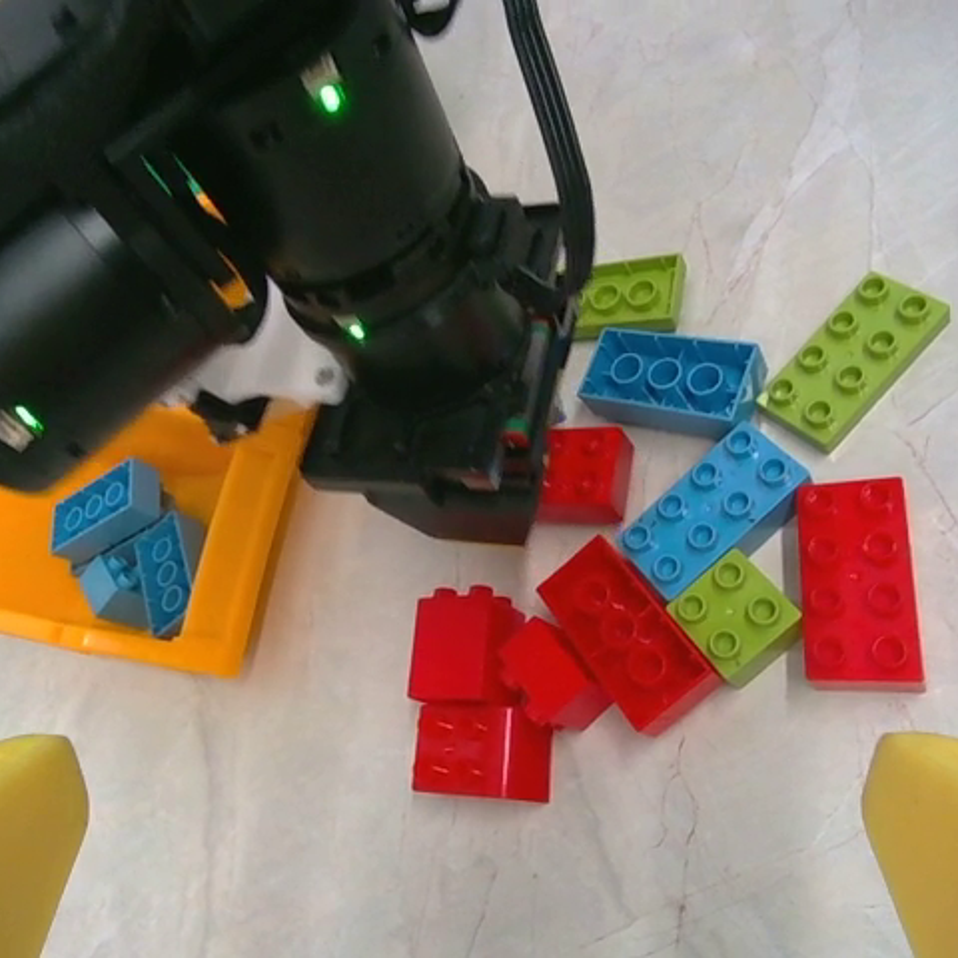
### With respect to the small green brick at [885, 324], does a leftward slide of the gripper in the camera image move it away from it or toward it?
Away from it.

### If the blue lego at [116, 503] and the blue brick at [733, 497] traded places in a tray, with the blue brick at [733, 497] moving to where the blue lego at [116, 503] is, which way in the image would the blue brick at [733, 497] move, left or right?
Left.

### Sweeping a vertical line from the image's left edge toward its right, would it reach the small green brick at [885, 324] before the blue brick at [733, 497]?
No.

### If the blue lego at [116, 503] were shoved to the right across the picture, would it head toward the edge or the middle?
The middle.

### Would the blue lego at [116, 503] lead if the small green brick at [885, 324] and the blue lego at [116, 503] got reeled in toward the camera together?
No.

